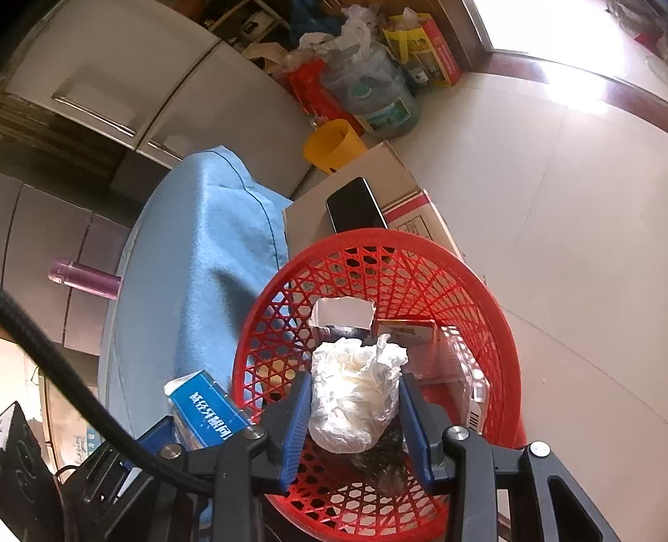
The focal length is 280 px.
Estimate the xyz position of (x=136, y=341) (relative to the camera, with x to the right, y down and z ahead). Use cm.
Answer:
(-32.1, 10.2, 36.3)

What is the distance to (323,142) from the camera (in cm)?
95.0

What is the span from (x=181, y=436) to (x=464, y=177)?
0.905 metres

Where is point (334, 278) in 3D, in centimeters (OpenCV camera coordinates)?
(0.0, 0.7, 26.6)

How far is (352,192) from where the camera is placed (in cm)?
41.5

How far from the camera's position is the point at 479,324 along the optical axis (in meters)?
0.164

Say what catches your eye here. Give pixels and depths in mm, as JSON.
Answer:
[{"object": "cardboard box", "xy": [378, 166], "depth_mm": 414}, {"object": "orange box", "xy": [405, 333], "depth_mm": 224}, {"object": "basket", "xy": [497, 312], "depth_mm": 138}, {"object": "torn white box", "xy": [341, 314], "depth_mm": 245}]

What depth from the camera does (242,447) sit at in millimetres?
68

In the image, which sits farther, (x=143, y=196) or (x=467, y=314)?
(x=143, y=196)

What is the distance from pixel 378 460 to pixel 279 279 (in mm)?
174

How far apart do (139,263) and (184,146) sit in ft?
1.847

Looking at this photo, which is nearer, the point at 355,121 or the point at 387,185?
the point at 387,185

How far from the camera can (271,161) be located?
42.40 inches

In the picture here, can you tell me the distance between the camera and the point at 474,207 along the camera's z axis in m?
0.728

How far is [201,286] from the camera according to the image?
0.271 metres

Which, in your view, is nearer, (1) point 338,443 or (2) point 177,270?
(1) point 338,443

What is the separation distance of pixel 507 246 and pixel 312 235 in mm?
513

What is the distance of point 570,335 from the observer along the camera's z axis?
459mm
